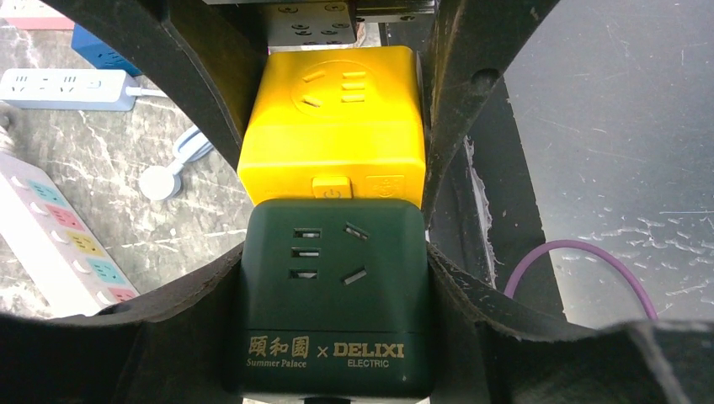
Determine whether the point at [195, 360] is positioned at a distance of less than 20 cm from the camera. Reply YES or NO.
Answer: YES
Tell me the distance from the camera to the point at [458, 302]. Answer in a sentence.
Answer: It's about 8.7 cm away.
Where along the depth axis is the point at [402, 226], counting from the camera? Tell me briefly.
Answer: About 10.7 cm.
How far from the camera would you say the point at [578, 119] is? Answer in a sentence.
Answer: The depth is 36.7 cm.
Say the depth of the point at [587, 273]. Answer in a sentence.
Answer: That's 32.9 cm.
